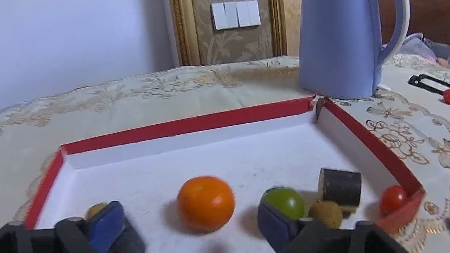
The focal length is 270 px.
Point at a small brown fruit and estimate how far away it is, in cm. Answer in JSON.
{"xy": [326, 214], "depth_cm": 16.5}
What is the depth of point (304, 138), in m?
0.29
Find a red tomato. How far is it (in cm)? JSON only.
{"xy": [393, 199], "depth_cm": 16.2}
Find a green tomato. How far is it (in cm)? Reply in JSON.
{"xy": [284, 201], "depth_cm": 17.7}
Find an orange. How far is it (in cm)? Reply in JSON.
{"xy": [206, 203], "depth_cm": 18.7}
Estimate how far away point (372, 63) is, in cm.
34.7
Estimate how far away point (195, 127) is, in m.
0.30
